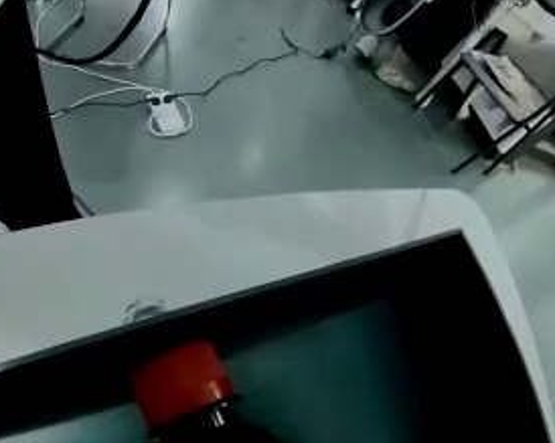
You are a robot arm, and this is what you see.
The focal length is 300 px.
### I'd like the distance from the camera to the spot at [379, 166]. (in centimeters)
149.4 centimeters

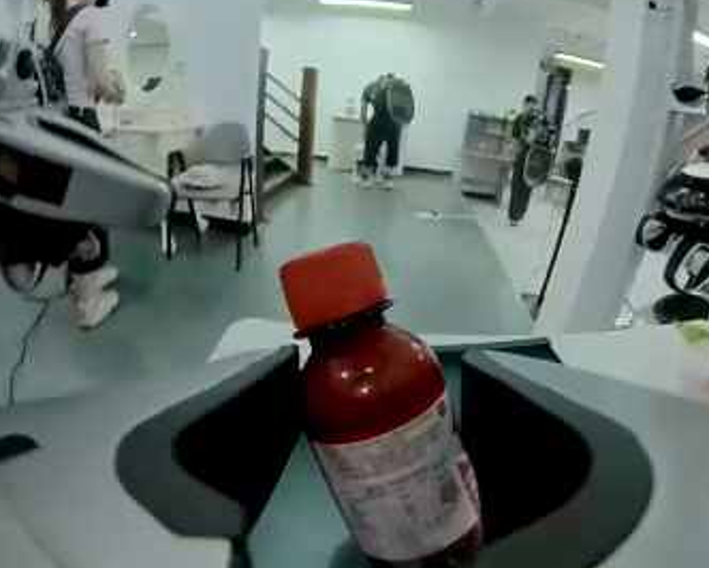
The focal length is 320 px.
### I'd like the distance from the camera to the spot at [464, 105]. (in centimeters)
400.3 centimeters

